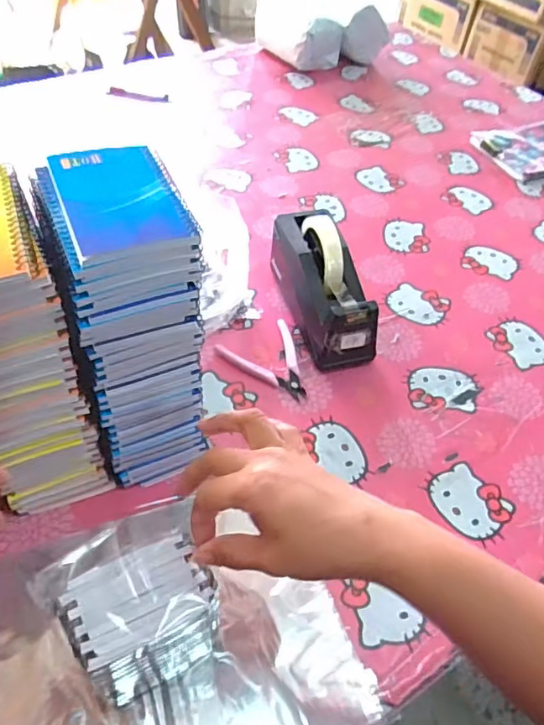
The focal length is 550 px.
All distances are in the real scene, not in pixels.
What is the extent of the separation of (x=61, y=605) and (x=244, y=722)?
18.7 centimetres

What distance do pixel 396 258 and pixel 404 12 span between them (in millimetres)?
2120

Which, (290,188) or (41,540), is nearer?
(41,540)

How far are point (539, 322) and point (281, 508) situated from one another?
0.60 m

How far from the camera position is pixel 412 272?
810mm

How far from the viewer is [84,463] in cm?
52.3

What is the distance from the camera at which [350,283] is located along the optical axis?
2.183 feet

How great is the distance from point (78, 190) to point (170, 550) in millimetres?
266

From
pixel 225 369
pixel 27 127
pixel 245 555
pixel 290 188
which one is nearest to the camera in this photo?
pixel 245 555

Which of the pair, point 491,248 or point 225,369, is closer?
point 225,369

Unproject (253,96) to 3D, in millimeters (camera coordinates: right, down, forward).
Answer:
(-37, -547, 1134)

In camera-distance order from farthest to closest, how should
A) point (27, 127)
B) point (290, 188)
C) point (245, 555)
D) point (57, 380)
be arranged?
1. point (27, 127)
2. point (290, 188)
3. point (57, 380)
4. point (245, 555)

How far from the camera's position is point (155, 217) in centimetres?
39.2

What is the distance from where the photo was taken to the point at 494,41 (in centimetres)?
213.6

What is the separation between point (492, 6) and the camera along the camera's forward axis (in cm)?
209.7

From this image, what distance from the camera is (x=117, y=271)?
38.0 centimetres

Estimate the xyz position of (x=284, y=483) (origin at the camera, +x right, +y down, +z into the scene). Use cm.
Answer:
(0.7, 6.6, 30.0)

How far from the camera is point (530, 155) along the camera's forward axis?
3.403ft

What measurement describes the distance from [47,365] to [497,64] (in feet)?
7.70

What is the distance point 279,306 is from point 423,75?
87.6 cm

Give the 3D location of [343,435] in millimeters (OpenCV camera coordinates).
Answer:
(80, 81, 617)

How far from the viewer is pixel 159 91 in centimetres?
112.5

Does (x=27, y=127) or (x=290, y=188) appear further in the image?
(x=27, y=127)
